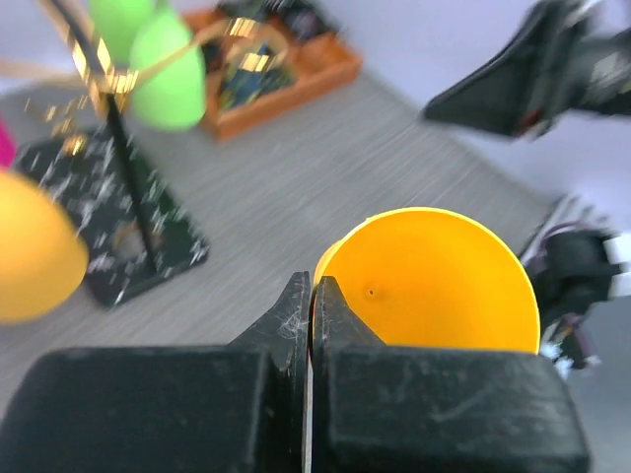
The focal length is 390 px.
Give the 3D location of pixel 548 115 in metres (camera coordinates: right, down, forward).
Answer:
(0.175, -0.092, 0.287)

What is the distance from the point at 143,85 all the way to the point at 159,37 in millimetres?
50

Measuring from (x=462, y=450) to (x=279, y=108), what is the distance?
67.7 centimetres

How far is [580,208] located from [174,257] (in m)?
0.717

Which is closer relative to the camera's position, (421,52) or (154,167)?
(154,167)

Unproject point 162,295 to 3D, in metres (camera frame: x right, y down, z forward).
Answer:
(-0.181, 0.067, 0.451)

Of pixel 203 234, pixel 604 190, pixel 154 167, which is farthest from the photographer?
pixel 604 190

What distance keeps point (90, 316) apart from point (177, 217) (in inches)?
6.00

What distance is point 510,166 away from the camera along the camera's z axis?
783 mm

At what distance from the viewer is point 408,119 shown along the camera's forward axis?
0.752 metres

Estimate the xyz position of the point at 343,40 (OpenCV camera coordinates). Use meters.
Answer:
(0.063, -0.456, 0.885)

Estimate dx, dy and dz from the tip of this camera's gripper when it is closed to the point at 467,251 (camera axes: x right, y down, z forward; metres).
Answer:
(0.063, -0.012, 0.004)

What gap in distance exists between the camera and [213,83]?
0.625 m

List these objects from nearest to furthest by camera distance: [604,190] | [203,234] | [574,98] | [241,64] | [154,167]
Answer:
[574,98], [203,234], [154,167], [241,64], [604,190]

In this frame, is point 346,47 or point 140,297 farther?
point 346,47

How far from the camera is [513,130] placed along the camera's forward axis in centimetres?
30.5

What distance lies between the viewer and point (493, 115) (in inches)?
12.09

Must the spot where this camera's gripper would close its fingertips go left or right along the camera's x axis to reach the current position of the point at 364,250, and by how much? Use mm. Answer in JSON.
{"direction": "right", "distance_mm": 23}

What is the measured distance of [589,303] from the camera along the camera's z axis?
1.476 ft

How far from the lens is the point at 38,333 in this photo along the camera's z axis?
1.312ft

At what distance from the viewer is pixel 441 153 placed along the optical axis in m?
0.715

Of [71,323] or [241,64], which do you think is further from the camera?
[241,64]

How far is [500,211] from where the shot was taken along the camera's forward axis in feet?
2.181

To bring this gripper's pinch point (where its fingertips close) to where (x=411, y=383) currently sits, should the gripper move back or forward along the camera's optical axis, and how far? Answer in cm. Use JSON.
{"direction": "back", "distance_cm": 11.7}

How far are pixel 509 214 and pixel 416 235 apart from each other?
1.934 ft

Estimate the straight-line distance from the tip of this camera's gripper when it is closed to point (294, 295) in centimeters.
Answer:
3.2

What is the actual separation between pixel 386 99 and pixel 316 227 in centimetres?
37.0
